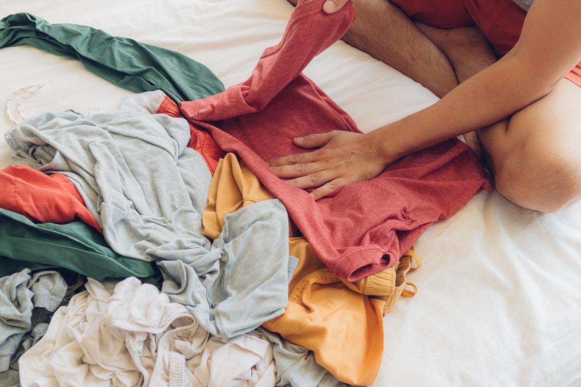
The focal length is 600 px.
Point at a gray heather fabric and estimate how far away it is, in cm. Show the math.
Location: (165, 212)
Opposite edges: (47, 112), (284, 307)
Apparent span = √((284 − 47)² + (307 − 112)²) = 307 px
Physical span ≈ 50.0 cm
Distance from the camera = focal length × physical span ÷ apparent span = 600 × 50.0 ÷ 307 = 97.7 cm
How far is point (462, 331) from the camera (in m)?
0.958
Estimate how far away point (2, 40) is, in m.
1.288
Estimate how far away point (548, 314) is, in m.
0.984
